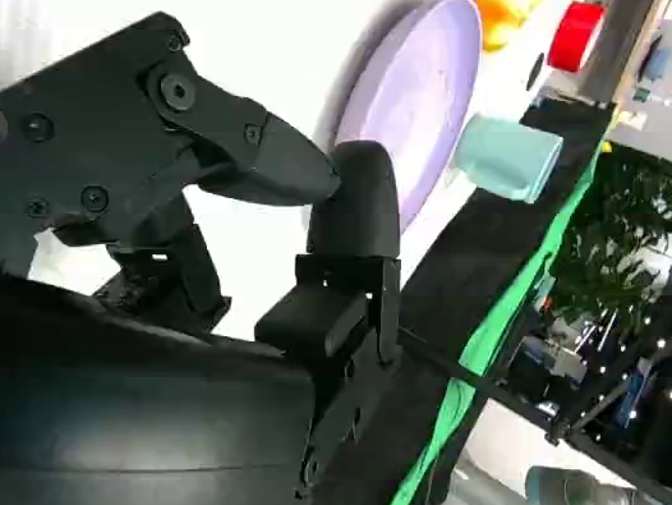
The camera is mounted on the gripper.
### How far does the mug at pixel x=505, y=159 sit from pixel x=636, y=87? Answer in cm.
Roughly 197.2 centimeters

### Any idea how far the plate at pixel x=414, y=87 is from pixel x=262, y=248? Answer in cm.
Roughly 17.5 centimeters

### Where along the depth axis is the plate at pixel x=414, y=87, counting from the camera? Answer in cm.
Roughly 37.9 centimeters

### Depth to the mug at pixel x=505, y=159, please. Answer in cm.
Roughly 53.2 centimeters

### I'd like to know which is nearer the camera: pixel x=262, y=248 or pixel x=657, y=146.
Pixel x=262, y=248

